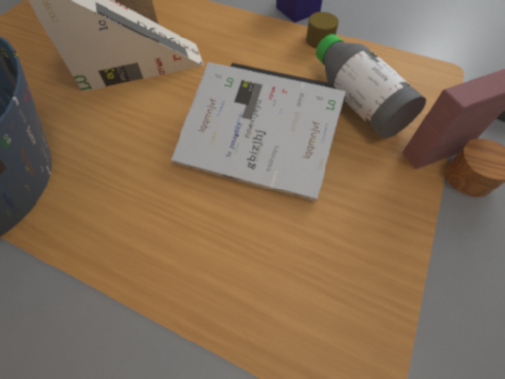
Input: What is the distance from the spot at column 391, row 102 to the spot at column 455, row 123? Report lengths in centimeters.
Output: 5
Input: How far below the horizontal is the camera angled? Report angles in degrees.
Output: 59
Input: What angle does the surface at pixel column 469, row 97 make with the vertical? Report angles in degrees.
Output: 90
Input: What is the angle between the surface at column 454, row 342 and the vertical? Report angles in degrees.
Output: 90
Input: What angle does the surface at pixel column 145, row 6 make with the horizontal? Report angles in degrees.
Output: 90
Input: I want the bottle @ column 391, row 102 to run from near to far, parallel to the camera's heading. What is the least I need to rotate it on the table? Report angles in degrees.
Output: 28
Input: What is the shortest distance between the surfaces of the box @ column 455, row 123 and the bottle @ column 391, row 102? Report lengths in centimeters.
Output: 2
